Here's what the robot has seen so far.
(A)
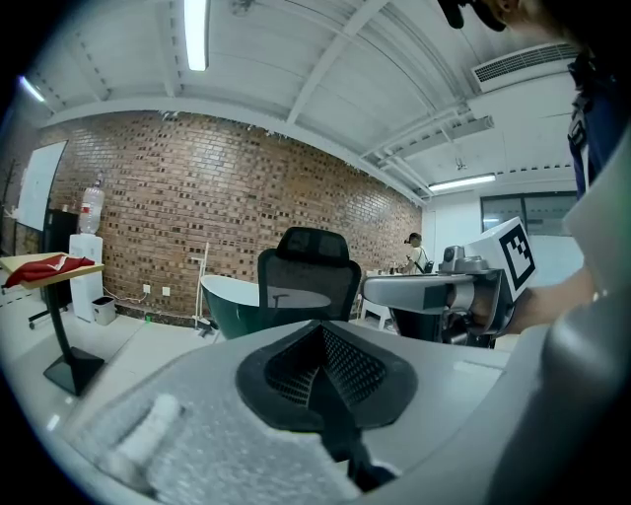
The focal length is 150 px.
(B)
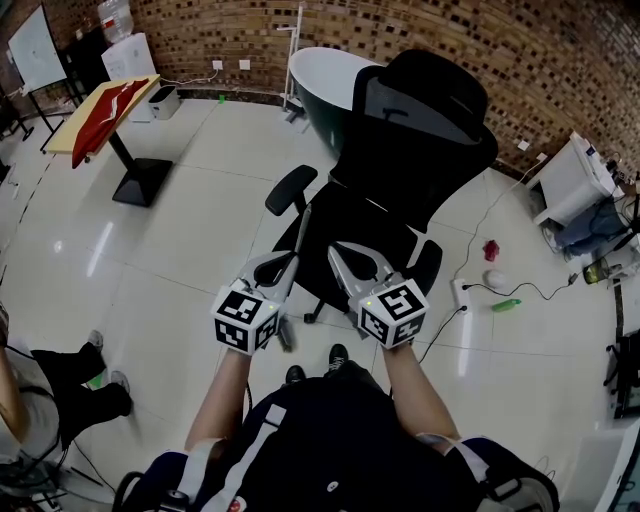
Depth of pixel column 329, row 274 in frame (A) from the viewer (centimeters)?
Around 73.2 centimetres
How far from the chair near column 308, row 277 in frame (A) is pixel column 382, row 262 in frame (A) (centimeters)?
Around 216.0 centimetres
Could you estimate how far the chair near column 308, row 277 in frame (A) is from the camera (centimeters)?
Around 71.2 centimetres
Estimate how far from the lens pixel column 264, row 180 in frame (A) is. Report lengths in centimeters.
Around 154.8 centimetres
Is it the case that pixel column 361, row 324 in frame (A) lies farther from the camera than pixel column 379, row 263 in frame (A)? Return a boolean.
False
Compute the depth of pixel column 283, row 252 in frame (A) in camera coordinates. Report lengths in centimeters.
Around 68.8 centimetres
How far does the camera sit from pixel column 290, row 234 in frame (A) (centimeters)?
Around 68.1 centimetres
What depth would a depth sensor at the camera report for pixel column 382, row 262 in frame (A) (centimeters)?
Around 251.5 centimetres
